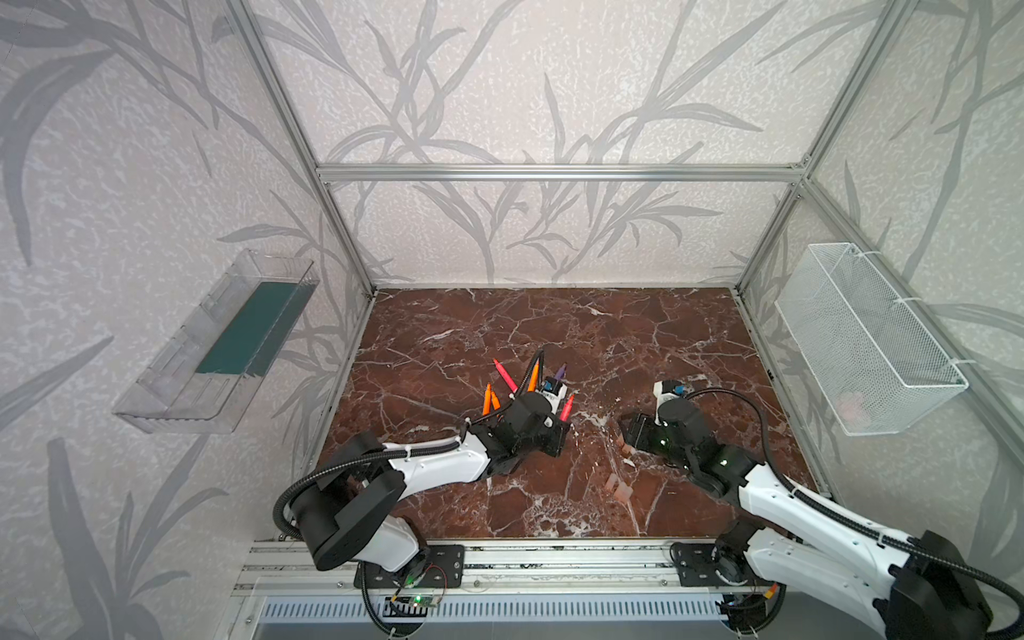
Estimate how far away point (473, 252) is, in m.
1.19
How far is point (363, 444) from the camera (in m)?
0.47
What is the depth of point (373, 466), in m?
0.49
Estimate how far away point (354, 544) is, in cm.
45.0
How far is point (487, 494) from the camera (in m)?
0.84
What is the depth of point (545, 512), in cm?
82.2
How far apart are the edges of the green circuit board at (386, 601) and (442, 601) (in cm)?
10.0
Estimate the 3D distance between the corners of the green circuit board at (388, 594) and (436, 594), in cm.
8.5
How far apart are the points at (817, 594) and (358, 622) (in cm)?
73.9
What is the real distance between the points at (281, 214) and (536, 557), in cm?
90.8
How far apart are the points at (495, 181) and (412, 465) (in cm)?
75.5
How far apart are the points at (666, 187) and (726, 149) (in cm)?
15.7
